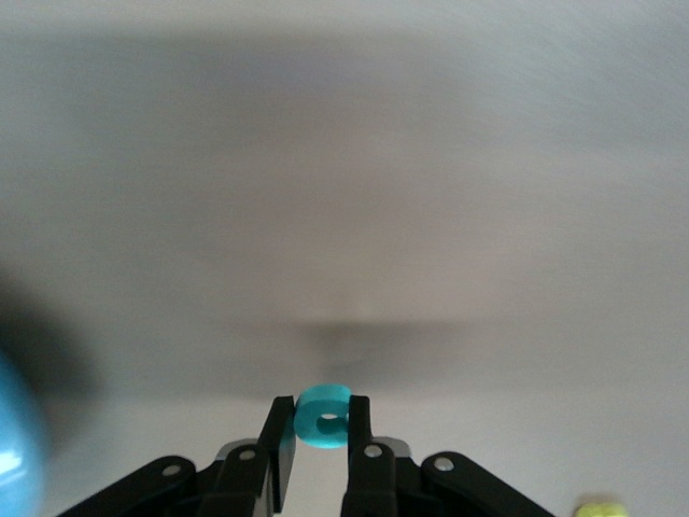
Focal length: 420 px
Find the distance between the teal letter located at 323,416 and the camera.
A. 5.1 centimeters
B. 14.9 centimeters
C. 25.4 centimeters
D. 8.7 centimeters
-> B
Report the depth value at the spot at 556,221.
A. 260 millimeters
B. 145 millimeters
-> B
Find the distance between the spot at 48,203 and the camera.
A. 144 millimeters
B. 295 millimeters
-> A
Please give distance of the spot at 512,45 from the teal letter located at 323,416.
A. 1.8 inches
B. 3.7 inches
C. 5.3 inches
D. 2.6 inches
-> C
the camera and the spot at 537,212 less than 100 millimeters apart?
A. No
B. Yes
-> A
